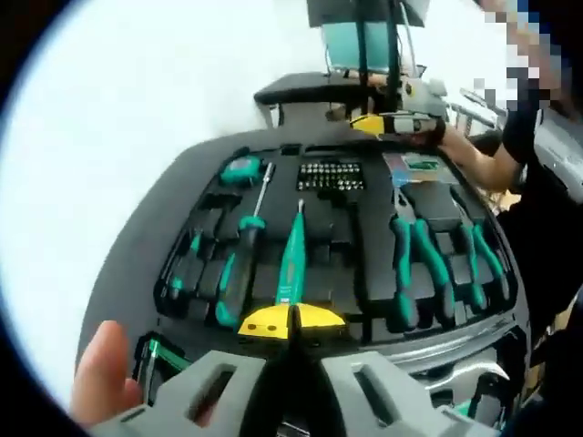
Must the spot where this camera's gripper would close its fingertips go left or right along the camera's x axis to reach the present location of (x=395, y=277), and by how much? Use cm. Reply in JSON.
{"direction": "right", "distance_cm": 8.2}

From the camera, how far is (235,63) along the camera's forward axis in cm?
67.3

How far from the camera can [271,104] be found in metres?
1.010

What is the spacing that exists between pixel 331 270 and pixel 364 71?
2.924ft

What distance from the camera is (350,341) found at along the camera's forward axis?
0.067m

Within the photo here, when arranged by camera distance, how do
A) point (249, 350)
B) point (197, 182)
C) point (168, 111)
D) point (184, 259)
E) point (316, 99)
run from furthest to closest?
point (316, 99) → point (168, 111) → point (197, 182) → point (184, 259) → point (249, 350)

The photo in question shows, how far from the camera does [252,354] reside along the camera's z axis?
0.061 m

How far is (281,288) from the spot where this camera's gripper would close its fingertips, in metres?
0.021

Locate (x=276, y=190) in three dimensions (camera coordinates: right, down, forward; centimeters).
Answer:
(-2.3, -3.3, 22.9)

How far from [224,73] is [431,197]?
2.853ft

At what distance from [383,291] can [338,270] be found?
41 mm

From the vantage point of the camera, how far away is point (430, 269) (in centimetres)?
13.2

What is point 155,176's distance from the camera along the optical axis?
387mm

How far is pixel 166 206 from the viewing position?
276mm

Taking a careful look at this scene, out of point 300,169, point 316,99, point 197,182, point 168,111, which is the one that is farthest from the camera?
point 316,99

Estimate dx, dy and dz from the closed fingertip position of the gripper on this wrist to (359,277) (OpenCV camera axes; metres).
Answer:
(0.053, -0.005, 0.017)

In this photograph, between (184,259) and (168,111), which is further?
(168,111)

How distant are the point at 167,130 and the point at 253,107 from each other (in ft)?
2.209

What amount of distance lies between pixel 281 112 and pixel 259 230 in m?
1.133

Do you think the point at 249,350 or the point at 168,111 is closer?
the point at 249,350

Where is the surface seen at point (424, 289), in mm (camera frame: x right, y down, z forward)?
(103, 56, 122)

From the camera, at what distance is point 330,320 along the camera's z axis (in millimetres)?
84

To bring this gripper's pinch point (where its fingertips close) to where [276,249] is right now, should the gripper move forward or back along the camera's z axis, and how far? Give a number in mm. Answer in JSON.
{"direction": "forward", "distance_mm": 47}

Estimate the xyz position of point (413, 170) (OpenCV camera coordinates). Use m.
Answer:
(0.161, -0.066, 0.224)

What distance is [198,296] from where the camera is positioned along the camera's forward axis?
148mm

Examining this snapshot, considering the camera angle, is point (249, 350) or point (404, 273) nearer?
point (249, 350)

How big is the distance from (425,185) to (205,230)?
273 mm
